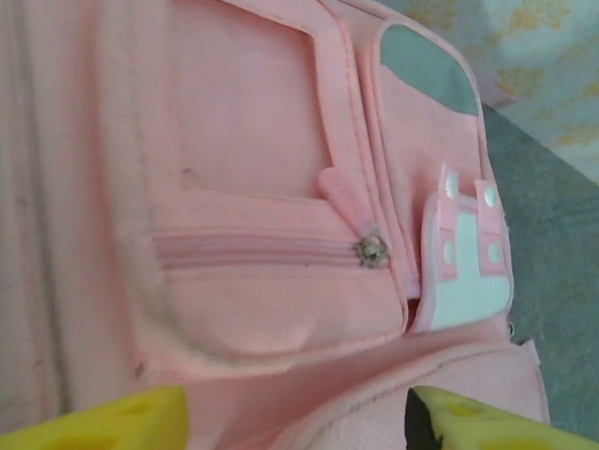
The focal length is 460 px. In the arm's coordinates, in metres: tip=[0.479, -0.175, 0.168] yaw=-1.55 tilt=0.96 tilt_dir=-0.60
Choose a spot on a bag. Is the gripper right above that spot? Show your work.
Bag: pixel (276, 72)
Where the gripper would land: (180, 401)
Error right in the picture ≈ 0.037 m
Error up in the picture ≈ 0.130 m
Picture right, in the arm's axes = (cos(yaw), sin(yaw)) = (cos(-1.55), sin(-1.55)) = (0.021, -1.000)
Picture up, in the arm's axes = (-sin(yaw), cos(yaw)) = (1.000, 0.021)
Move = error right * picture right + error up * picture up = 0.037 * (0.021, -1.000) + 0.130 * (1.000, 0.021) = (0.131, -0.034) m
New position = tip + move = (0.479, -0.175) + (0.131, -0.034) = (0.610, -0.209) m
Length of the move = sqrt(0.131^2 + (-0.034)^2) = 0.135 m
Lined up (within 0.02 m)? 0.135 >= 0.02, so no
